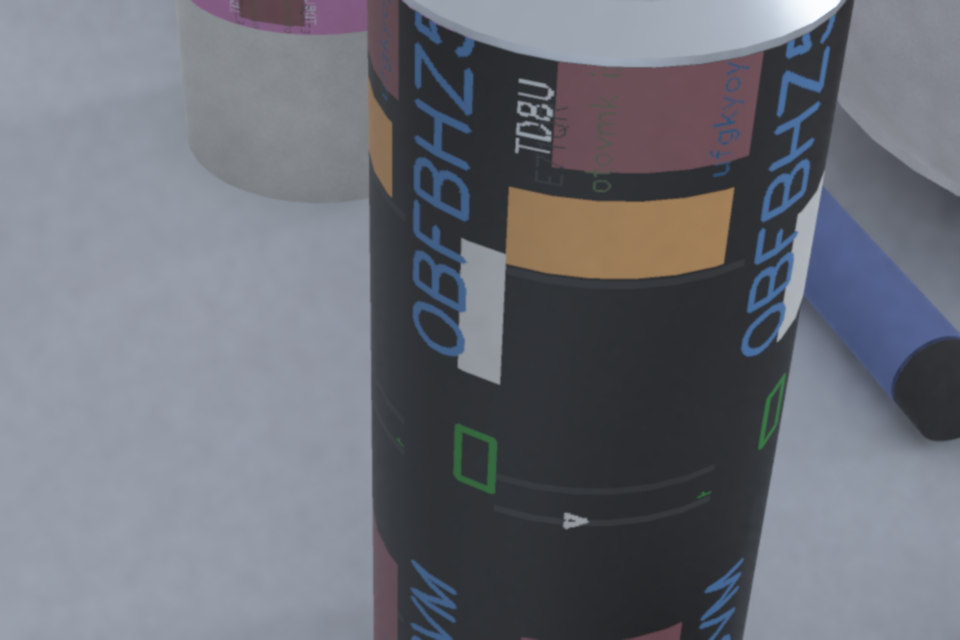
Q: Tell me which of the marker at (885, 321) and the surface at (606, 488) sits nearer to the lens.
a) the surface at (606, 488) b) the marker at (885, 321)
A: a)
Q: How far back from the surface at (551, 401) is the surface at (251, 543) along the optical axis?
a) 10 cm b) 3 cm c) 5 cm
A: a)
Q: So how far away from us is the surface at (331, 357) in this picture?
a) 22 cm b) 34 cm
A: b)
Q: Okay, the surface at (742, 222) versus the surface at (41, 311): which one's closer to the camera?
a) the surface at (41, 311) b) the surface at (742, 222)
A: b)
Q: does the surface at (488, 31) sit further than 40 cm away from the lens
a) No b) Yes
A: a)
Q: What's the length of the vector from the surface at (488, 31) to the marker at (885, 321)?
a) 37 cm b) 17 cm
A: b)
